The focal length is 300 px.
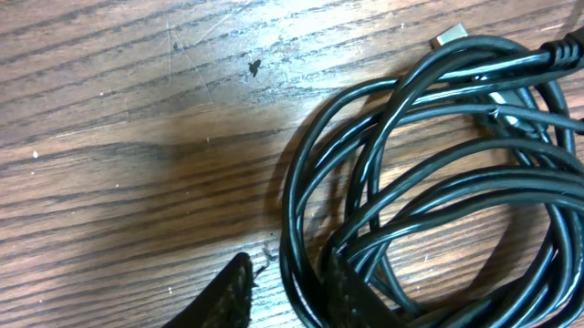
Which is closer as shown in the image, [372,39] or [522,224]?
[372,39]

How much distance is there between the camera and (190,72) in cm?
10.1

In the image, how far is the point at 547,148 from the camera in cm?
10.6

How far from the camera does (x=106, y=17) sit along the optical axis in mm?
94

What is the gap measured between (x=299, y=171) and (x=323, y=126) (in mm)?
19

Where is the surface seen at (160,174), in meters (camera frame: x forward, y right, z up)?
(0.104, -0.047, -0.004)

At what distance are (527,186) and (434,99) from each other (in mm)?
43

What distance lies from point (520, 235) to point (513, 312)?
0.122 feet

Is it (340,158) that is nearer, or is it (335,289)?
(335,289)

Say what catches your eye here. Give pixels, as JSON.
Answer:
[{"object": "cables", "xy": [438, 182]}]

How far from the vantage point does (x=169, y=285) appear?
111 mm

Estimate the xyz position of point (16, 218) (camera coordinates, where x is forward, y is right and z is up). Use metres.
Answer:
(0.098, -0.093, -0.018)

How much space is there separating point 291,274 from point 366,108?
6.8 cm

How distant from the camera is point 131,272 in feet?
0.353

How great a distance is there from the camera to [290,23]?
0.104m

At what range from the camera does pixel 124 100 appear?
0.325ft

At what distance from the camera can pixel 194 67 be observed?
10.1 cm

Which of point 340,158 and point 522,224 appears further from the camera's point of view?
point 522,224
